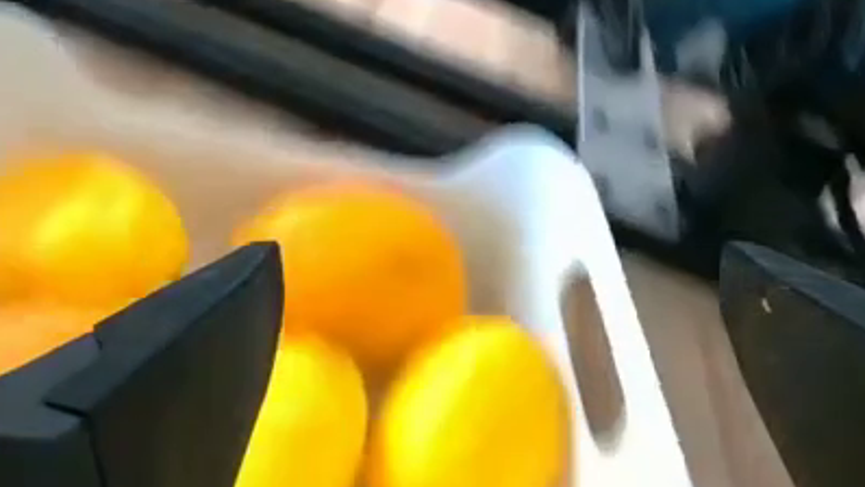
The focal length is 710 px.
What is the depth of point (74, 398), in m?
0.060
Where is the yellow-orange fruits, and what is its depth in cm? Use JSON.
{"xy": [366, 264], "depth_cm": 20.7}
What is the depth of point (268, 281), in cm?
9.9
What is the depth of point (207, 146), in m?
0.221
